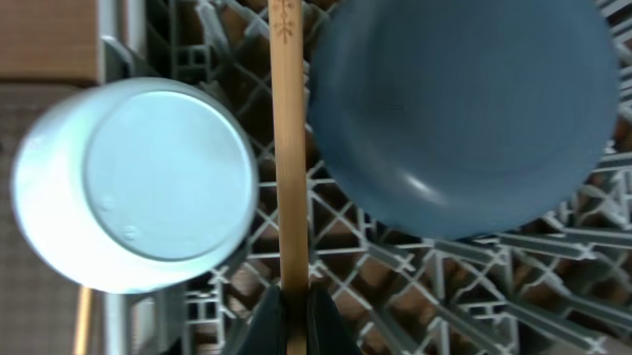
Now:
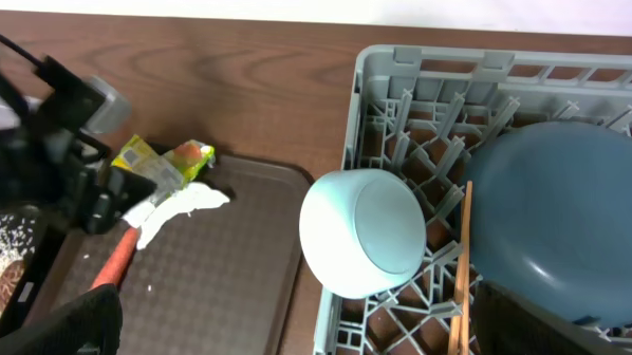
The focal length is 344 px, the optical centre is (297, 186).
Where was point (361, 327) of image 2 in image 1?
[215, 293]
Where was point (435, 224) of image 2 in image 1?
hidden
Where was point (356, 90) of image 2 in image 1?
out of view
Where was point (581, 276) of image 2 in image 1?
[472, 184]
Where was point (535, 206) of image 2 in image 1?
[410, 91]
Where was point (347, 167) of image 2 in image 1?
[119, 76]
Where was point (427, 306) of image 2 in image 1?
hidden
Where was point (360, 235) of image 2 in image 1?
[109, 215]
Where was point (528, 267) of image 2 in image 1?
[405, 185]
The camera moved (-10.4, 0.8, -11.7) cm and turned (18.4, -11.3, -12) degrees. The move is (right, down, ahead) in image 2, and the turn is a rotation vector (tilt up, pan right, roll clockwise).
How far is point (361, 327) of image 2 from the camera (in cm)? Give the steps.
Same point in image 1: (215, 293)
Lens distortion: small
With the camera's turn undone = (215, 293) rotated by (-18.4, 11.3, 12) degrees = (242, 409)
Disparity in x = 242 - 361 = -119 px
Pixels from centre = 242 - 297 = -55 px
Depth = (focal length * move right - pixels from centre * move ahead) / disparity = (344 * (-10.4) - (-55) * (-11.7)) / (-119) = (-3577.6 - 643.5) / (-119) = -4221.1 / (-119) = 35.5 cm
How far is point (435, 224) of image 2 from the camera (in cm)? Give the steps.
Same point in image 1: hidden, so can't triangulate
Depth ≈ 39.4 cm
